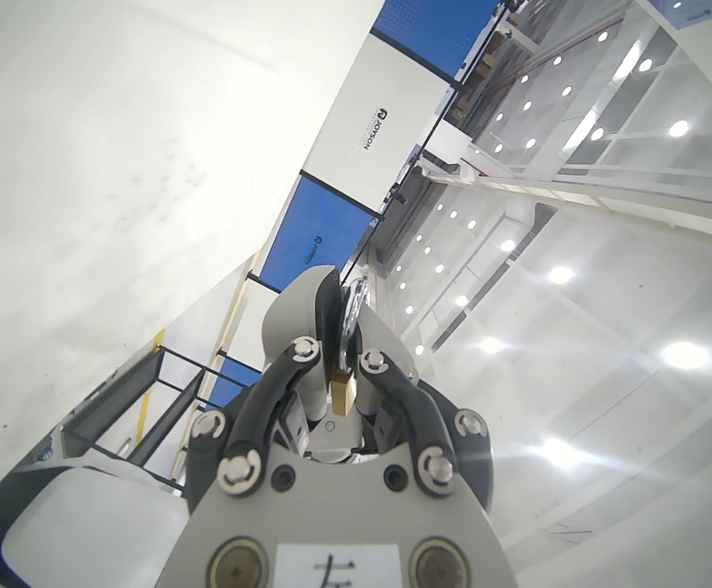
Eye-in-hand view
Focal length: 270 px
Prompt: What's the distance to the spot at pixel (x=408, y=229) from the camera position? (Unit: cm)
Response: 1238.3 centimeters

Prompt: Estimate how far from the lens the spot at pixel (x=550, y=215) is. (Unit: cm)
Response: 825.7 centimeters

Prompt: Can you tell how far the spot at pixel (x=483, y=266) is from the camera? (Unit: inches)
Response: 370.9 inches

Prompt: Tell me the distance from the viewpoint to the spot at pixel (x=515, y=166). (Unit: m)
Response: 9.368 meters

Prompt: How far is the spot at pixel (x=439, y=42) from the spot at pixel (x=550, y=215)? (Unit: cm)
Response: 829.0 centimeters

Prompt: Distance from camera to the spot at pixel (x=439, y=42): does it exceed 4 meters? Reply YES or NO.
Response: NO

